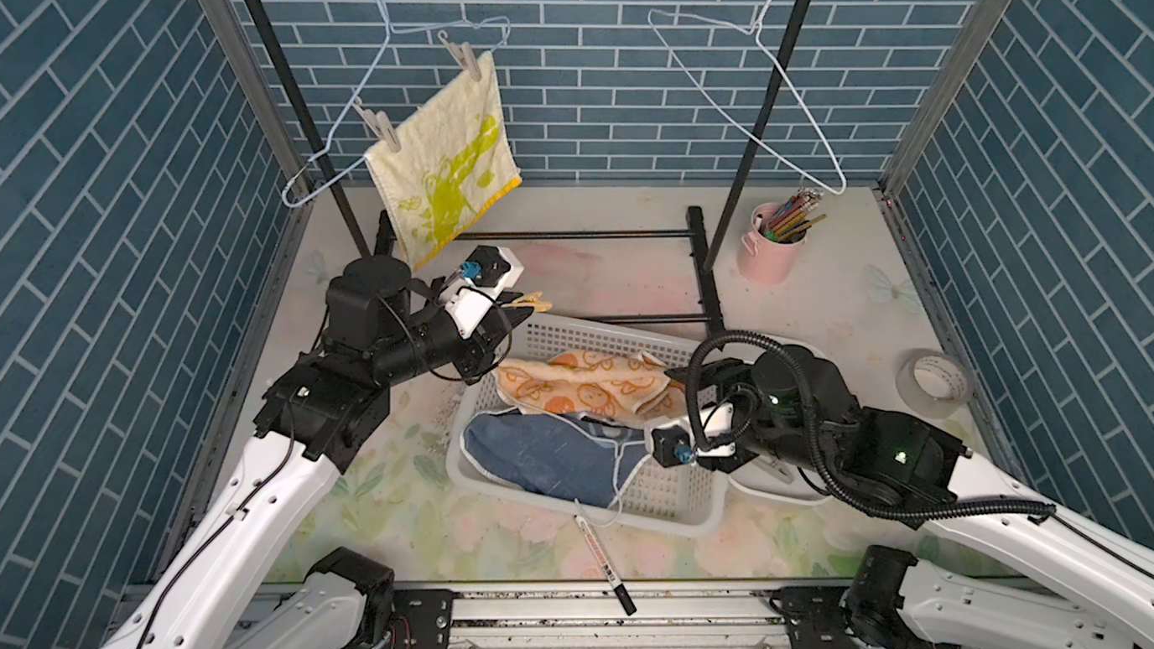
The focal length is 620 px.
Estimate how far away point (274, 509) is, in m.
0.45
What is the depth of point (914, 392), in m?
0.92
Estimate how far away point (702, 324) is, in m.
1.03
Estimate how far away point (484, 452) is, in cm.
81.4
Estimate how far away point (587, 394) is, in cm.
86.3
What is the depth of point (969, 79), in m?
1.05
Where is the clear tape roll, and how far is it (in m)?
(938, 385), 0.965 m
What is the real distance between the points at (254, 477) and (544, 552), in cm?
46.5
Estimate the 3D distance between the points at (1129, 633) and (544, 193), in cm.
98.8
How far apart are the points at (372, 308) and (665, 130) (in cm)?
78.8
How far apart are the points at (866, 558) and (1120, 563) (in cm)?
28.9
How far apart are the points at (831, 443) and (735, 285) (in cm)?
58.7
